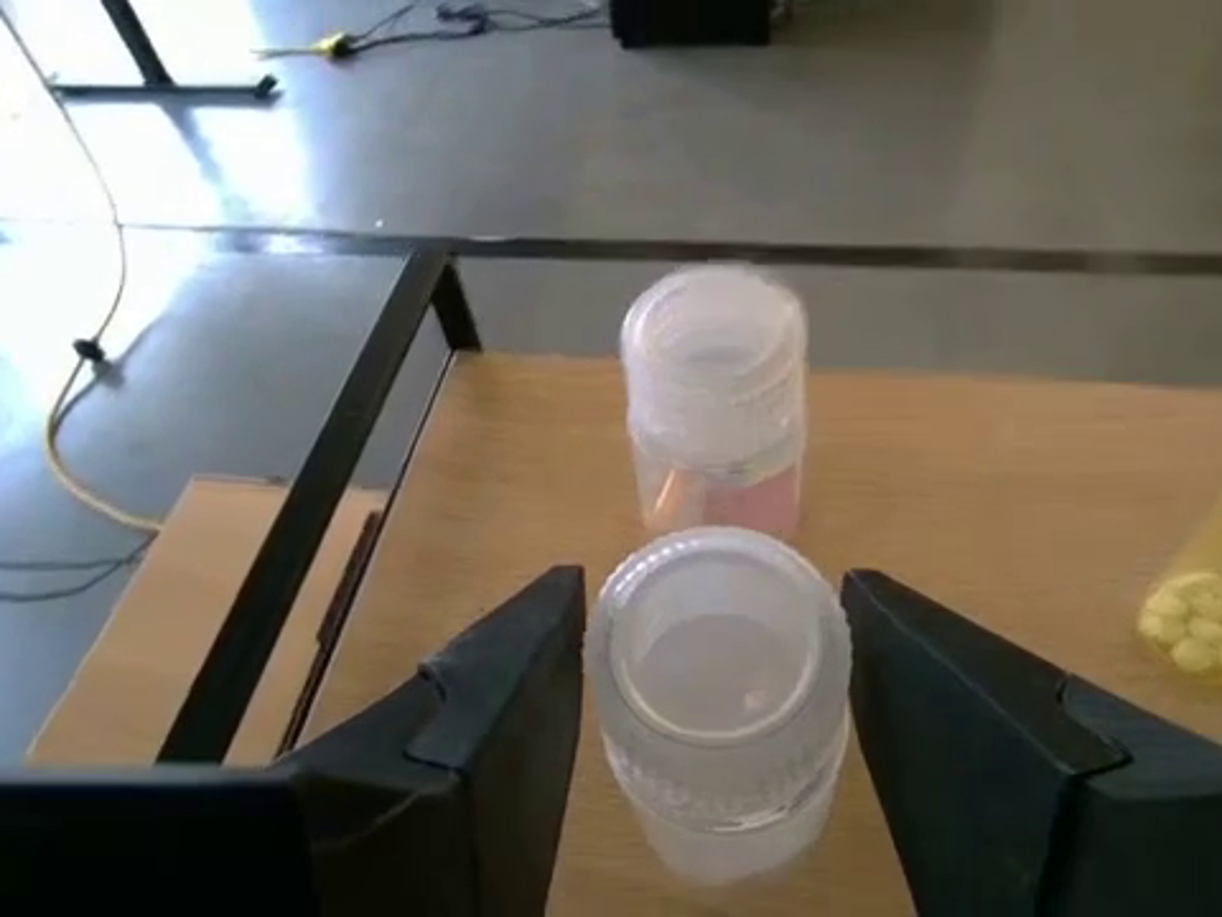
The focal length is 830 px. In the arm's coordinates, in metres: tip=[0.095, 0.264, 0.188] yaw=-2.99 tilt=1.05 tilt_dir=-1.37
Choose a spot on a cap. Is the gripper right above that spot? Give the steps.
Cap: pixel (627, 739)
Where the gripper would land: (728, 609)
Offset right in the image ~ -0.013 m
Offset up in the image ~ -0.018 m
Image right, in the arm's axes = (cos(yaw), sin(yaw)) = (cos(-2.99), sin(-2.99)) = (-0.989, -0.151)
Image up, in the arm's axes = (-sin(yaw), cos(yaw)) = (0.151, -0.989)
Move = offset right * image right + offset up * image up = -0.013 * (-0.989, -0.151) + (-0.018) * (0.151, -0.989) = (0.010, 0.020) m
Goal = tip + move = (0.095, 0.264) + (0.010, 0.020) = (0.105, 0.284) m
Distance to move = sqrt(0.010**2 + 0.020**2) = 0.022 m
Lined up (within 0.02 m)? 0.022 >= 0.02, so no
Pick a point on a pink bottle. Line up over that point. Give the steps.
Pink bottle: pixel (714, 396)
Where the gripper would land: (728, 609)
Offset right in the image ~ 0.000 m
Offset up in the image ~ 0.040 m
Image right, in the arm's axes = (cos(yaw), sin(yaw)) = (cos(-2.99), sin(-2.99)) = (-0.989, -0.151)
Image up, in the arm's axes = (-sin(yaw), cos(yaw)) = (0.151, -0.989)
Move = offset right * image right + offset up * image up = 0.000 * (-0.989, -0.151) + 0.040 * (0.151, -0.989) = (0.006, -0.040) m
Goal = tip + move = (0.095, 0.264) + (0.006, -0.040) = (0.101, 0.224) m
Distance to move = sqrt(0.006**2 + (-0.040)**2) = 0.040 m
Lined up already (within 0.02 m)? 0.040 >= 0.02, so no
